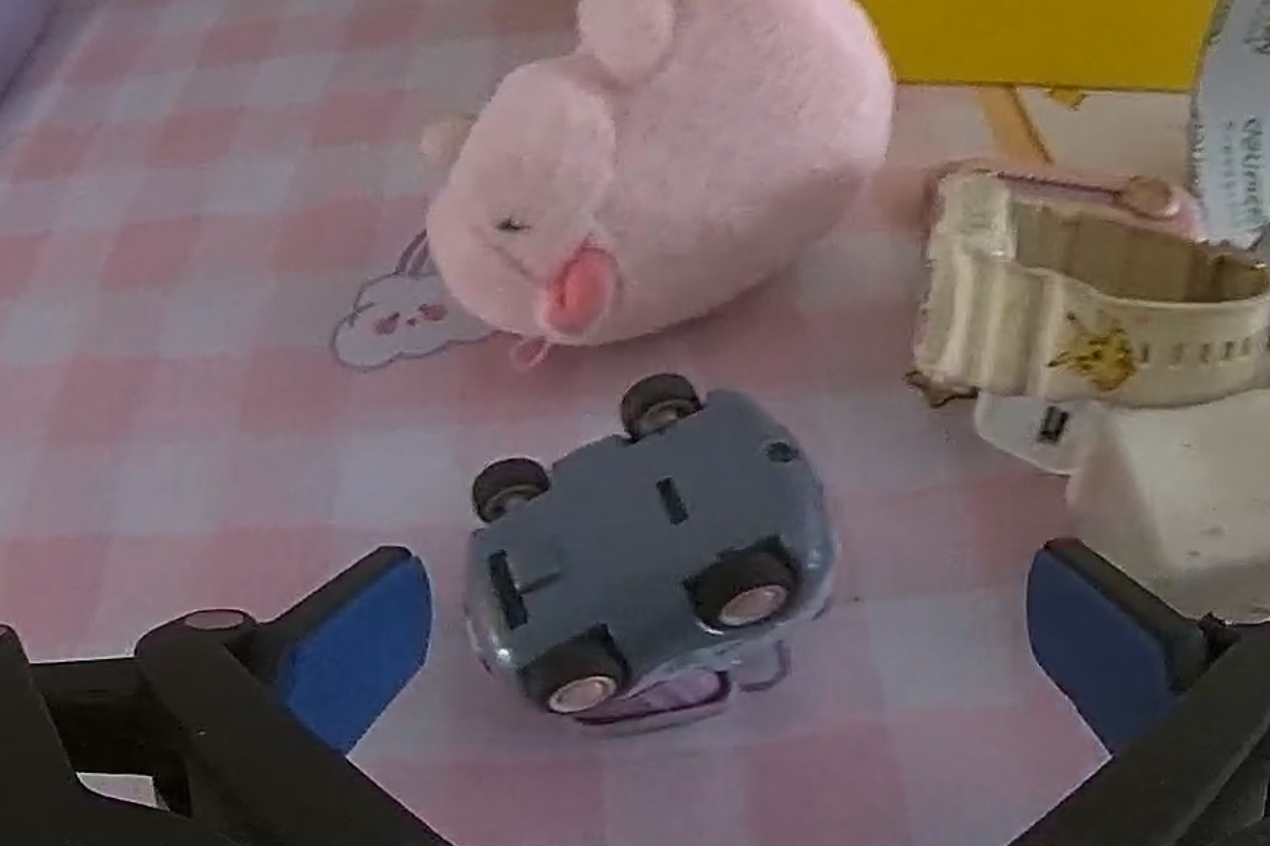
The longest measurement of the toy car at <677, 542> is around 6.0 cm.
The toy car at <677, 542> is approximately 4.1 cm in width.
From where the picture was taken, the toy car at <677, 542> is about 16.2 cm away.
